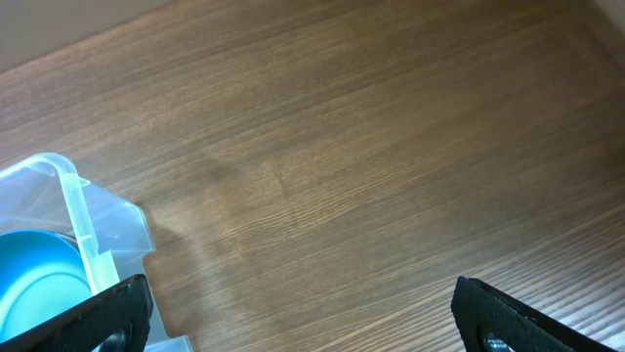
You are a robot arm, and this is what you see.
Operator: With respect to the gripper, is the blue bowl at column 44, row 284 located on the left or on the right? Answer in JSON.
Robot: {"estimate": "left"}
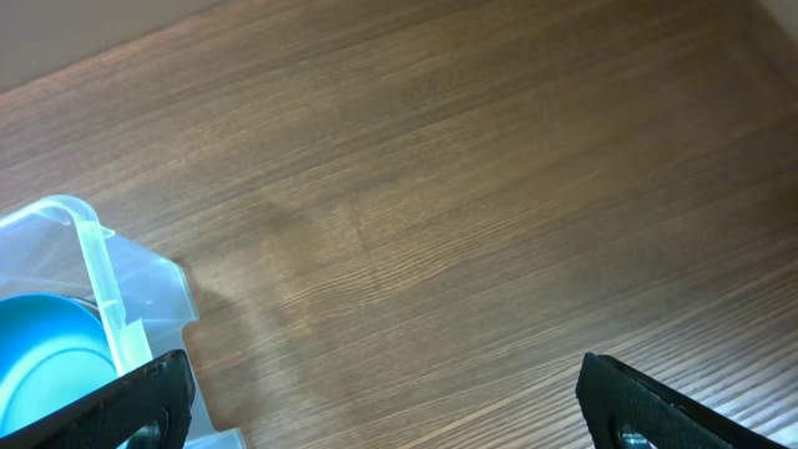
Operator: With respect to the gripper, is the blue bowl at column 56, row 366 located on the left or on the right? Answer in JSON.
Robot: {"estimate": "left"}
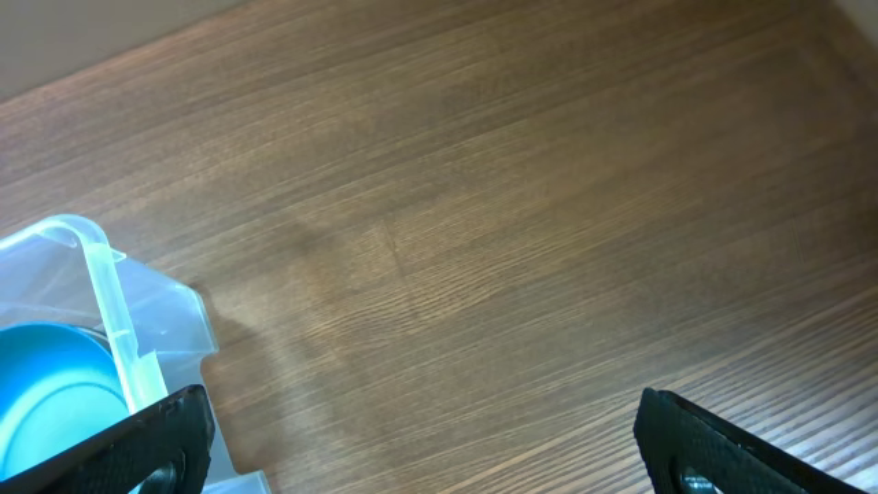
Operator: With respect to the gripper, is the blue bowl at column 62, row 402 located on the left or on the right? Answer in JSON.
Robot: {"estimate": "left"}
